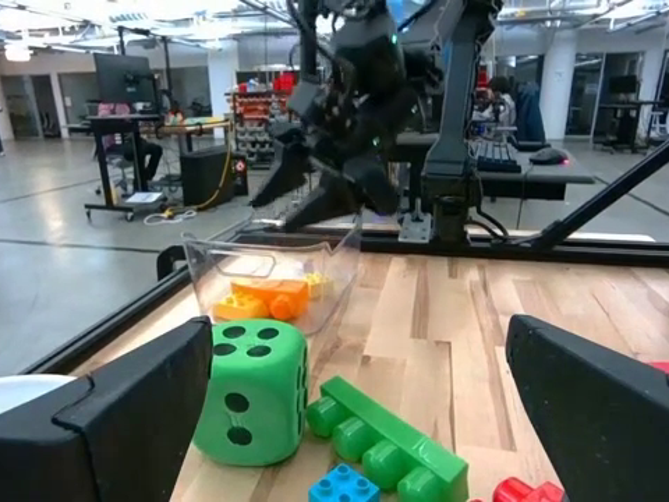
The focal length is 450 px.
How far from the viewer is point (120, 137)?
13.516 ft

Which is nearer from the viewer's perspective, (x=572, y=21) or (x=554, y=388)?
(x=554, y=388)

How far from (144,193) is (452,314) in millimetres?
4264

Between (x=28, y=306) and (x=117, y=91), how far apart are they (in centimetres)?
196.6

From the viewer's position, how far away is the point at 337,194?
1.452 feet

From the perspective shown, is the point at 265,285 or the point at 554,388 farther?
the point at 265,285

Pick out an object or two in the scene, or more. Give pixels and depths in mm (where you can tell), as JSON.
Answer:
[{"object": "green die", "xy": [247, 391], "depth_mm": 294}, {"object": "small blue brick", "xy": [344, 485]}, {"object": "clear box", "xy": [275, 272]}, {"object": "long green brick", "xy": [382, 439], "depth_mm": 305}]

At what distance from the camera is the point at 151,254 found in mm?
3226

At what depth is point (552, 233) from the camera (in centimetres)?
71.6

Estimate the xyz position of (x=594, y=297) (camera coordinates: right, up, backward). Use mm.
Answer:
(333, -60, -583)

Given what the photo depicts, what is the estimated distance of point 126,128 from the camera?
3703mm

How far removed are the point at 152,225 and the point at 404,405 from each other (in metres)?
3.942

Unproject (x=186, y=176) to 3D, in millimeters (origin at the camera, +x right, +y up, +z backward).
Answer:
(-1422, 712, -4285)

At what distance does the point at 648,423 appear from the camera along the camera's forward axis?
67mm

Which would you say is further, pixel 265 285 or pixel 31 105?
pixel 31 105

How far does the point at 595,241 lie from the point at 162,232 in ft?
11.617

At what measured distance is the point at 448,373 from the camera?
42.9 centimetres

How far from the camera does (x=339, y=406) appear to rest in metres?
0.338
